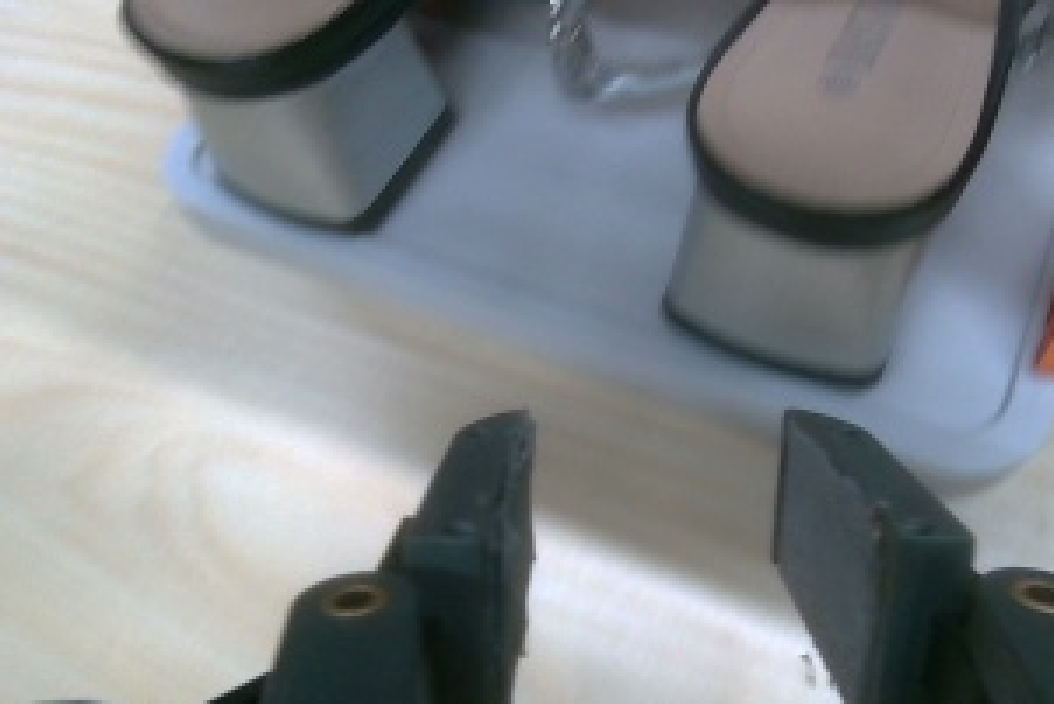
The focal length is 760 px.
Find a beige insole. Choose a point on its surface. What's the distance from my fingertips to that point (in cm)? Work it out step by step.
Where the fingertips would meet: at (647, 465), depth ≈ 11.2 cm
Beige insole: at (842, 96), depth ≈ 12.9 cm
Ahead = object depth − fingertip depth = 12.9 − 11.2 = 1.7 cm
Right of the fingertips ≈ 3.5 cm
Down from the fingertips ≈ -6.2 cm
Distance = √(ahead² + right² + down²) = √(1.7² + 3.5² + (-6.2)²) = 7.3 cm
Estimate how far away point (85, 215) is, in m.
0.225
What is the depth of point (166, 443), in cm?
18.9
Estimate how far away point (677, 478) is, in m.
0.172
